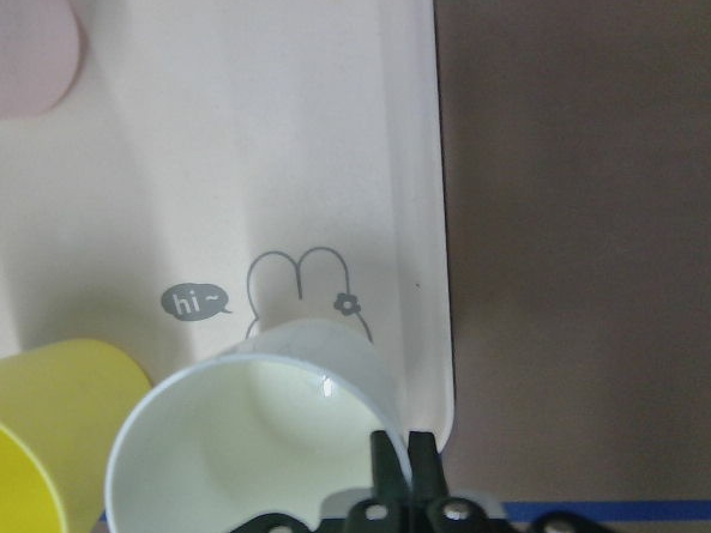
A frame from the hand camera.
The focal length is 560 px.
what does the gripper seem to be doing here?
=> moving a white cup
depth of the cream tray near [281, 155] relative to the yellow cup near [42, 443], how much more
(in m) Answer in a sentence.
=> Subtracting the depth of the yellow cup near [42, 443] from that of the cream tray near [281, 155] gives 0.055 m.
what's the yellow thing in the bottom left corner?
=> it looks like a yellow cup tipped toward the camera.
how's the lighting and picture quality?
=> it's a bit dim and grainy, with soft shadows across the scene.
